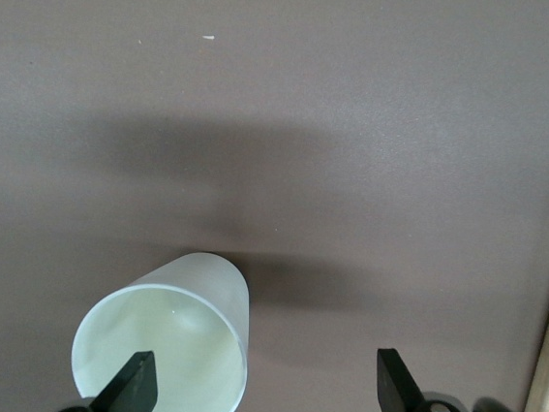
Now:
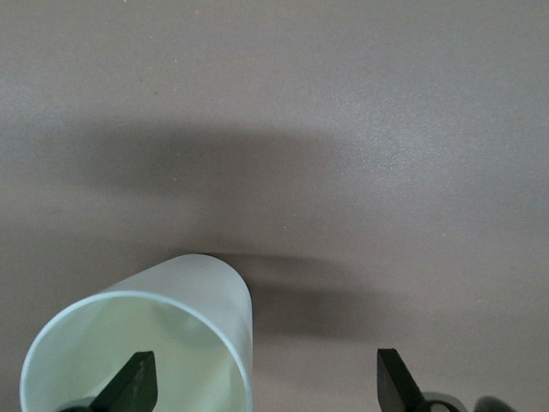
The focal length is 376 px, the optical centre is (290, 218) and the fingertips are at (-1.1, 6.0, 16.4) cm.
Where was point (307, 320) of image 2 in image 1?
[299, 304]
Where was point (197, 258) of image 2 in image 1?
[203, 255]
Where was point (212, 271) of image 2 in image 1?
[217, 267]
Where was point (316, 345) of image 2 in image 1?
[306, 326]
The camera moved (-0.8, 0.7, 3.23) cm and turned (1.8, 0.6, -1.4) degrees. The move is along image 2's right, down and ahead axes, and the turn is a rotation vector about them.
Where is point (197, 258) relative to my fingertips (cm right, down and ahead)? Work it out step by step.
In image 1: (203, 255)
Lens distortion: small
With the camera's turn undone = (203, 255) rotated by (-1.8, -0.6, 1.4) degrees = (197, 265)
Parallax in y = 265 - 258 = 7 px, too small to triangulate
Depth ~ 18.2 cm
Right of the camera = (x - centre x) * depth / focal length = (197 - 290) * 18.2 / 376 = -4.5 cm
Down from the camera = (y - centre y) * depth / focal length = (258 - 218) * 18.2 / 376 = 1.9 cm
Offset = (right, down, depth) - fingertips = (-4.5, 1.9, 18.2) - (-1.1, 6.0, 16.4) = (-3.4, -4.1, 1.8) cm
Between the fingers? no
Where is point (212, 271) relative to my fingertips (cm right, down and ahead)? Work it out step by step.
In image 1: (217, 267)
Lens distortion: small
With the camera's turn undone = (217, 267) rotated by (-1.8, -0.6, 1.4) degrees = (211, 277)
Parallax in y = 277 - 271 = 6 px, too small to triangulate
Depth ~ 16.5 cm
Right of the camera = (x - centre x) * depth / focal length = (212 - 290) * 16.5 / 376 = -3.4 cm
Down from the camera = (y - centre y) * depth / focal length = (271 - 218) * 16.5 / 376 = 2.3 cm
Offset = (right, down, depth) - fingertips = (-3.4, 2.3, 16.5) - (-1.1, 6.0, 16.4) = (-2.3, -3.7, 0.1) cm
Between the fingers? no
